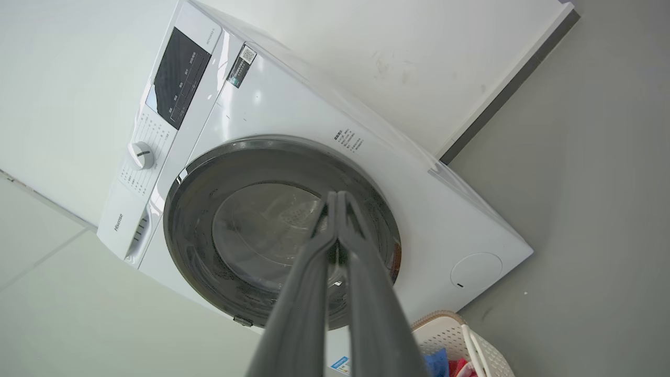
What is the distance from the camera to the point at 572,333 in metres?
0.432

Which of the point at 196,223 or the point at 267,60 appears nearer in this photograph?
the point at 267,60

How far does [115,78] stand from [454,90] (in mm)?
1325

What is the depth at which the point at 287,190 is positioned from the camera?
1.800 ft

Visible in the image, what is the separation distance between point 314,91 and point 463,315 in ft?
2.071

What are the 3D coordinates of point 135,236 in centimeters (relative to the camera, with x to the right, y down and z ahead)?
(-45.7, 11.7, 59.9)

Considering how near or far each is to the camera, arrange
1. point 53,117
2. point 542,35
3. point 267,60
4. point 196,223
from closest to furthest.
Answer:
1. point 267,60
2. point 196,223
3. point 542,35
4. point 53,117

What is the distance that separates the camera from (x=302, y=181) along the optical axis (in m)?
0.471

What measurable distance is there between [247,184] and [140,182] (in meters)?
0.249

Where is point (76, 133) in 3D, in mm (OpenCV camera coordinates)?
(-1144, -238, 1126)

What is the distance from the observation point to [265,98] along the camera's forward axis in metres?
0.440

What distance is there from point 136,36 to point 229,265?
0.953 m

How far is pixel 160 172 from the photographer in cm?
52.4

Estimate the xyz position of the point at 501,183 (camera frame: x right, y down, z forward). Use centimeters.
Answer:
(51.0, -1.2, 77.6)

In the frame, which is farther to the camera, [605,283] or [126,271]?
[126,271]

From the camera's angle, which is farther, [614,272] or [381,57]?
[381,57]

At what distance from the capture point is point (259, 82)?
430 millimetres

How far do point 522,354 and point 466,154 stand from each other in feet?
2.323

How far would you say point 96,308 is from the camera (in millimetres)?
1088

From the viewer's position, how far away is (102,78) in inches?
40.13

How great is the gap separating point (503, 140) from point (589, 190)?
1.221 feet

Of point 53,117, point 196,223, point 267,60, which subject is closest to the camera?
point 267,60

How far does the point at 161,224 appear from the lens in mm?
576
